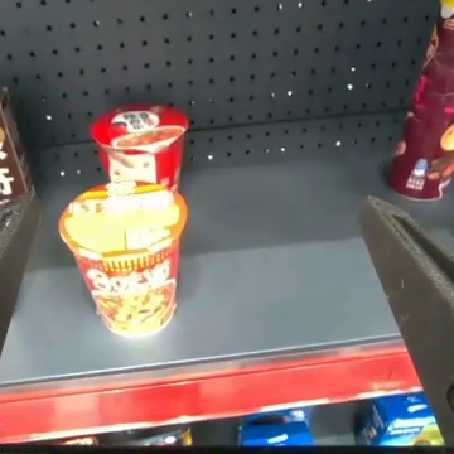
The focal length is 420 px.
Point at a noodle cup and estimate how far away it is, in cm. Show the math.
Pixel: (139, 131)
Endpoints: (93, 137), (181, 150)
Apparent span = sqrt((181 - 93)^2 + (150 - 137)^2) = 89 px
Actual span: about 8.7 cm
Distance from the camera = focal length * actual span / apparent span = 420 * 8.7 / 89 = 41.1 cm
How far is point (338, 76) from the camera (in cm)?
48.9
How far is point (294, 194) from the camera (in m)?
0.486
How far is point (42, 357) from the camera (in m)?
0.335
